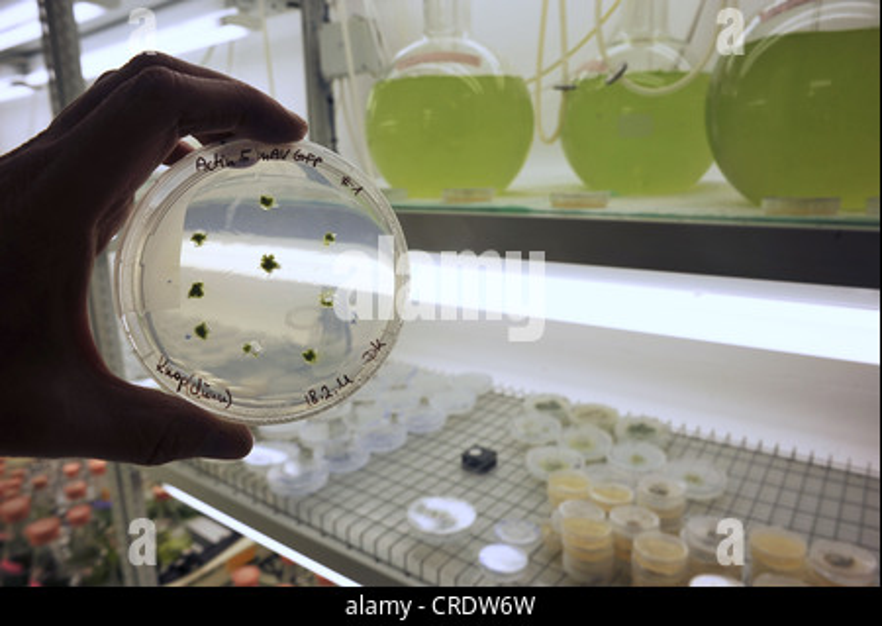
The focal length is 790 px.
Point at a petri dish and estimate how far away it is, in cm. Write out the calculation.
Location: (261, 281)
Endpoints: (116, 285), (406, 273)
Size in pixels = √((406 − 116)² + (285 − 273)²) = 290 px
Actual size ≈ 9.2 cm
Distance from the camera = focal length × actual size / size in pixels = 790 × 9.2 / 290 = 25.1 cm
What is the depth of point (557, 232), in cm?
31.2
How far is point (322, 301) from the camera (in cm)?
25.9
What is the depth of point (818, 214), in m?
0.265
